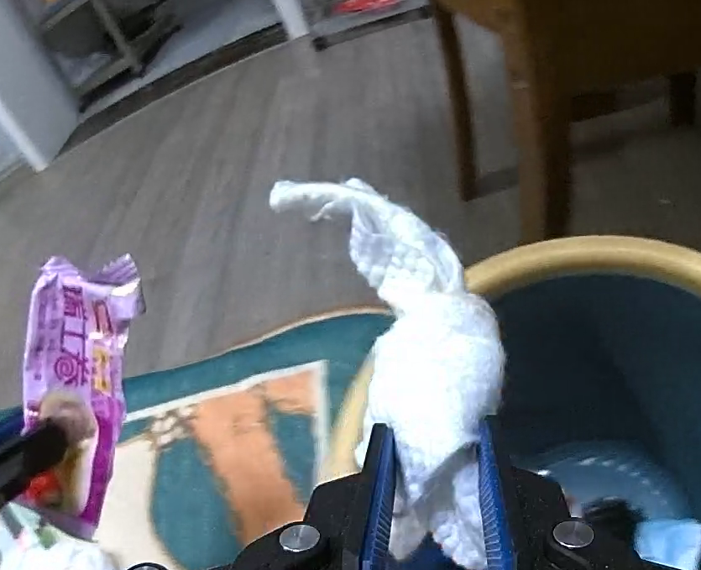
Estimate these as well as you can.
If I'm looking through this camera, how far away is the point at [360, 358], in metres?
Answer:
approximately 0.324 metres
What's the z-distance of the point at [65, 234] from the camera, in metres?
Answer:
approximately 1.234 metres
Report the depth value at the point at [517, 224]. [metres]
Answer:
approximately 0.666 metres
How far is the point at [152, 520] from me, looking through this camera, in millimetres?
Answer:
approximately 312 millimetres
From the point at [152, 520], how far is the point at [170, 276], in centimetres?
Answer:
approximately 63.2 centimetres
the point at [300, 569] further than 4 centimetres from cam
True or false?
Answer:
true
